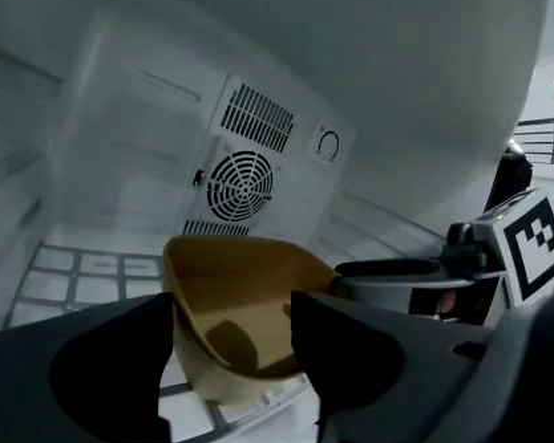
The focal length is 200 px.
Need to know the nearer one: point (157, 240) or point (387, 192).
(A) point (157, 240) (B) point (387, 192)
A
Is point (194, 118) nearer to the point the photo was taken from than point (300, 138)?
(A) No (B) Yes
B
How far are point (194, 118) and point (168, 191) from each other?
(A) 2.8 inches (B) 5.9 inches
A
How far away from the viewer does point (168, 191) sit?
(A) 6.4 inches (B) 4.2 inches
A
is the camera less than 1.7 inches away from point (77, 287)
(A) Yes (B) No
B
